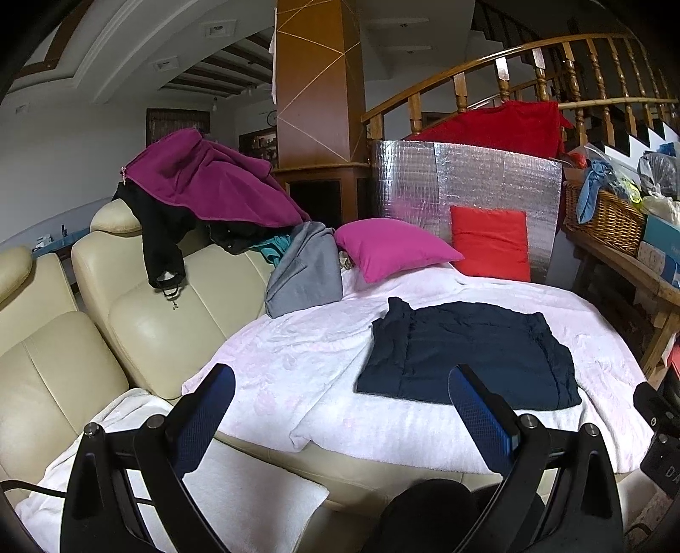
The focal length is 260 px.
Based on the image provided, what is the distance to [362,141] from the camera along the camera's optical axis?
1245mm

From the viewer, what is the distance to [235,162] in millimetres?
792

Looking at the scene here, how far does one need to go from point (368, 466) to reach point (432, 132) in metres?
1.423

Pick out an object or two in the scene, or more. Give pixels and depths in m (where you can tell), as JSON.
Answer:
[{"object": "magenta jacket", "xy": [204, 183], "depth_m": 0.673}, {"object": "black garment", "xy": [162, 238], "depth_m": 0.554}, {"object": "cream leather sofa", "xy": [77, 340]}]

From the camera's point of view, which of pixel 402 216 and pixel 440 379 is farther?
pixel 402 216

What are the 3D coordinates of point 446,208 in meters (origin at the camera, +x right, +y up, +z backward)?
(0.562, 0.443, -1.249)

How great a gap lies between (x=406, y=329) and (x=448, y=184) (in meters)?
0.979

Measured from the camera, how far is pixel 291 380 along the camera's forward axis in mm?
570

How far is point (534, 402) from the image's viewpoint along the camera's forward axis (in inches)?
15.21

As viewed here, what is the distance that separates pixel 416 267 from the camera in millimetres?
911

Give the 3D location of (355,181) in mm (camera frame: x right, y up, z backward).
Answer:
(72, 530, -1171)

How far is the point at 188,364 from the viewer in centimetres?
57.7

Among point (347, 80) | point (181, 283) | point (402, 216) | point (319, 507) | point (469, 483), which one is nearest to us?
point (469, 483)

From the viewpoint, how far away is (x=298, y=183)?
125.0 cm

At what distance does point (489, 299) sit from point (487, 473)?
2.162ft

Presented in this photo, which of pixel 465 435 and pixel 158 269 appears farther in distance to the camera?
pixel 158 269

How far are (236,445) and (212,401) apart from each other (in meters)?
0.484

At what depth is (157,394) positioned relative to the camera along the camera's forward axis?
1.714 feet
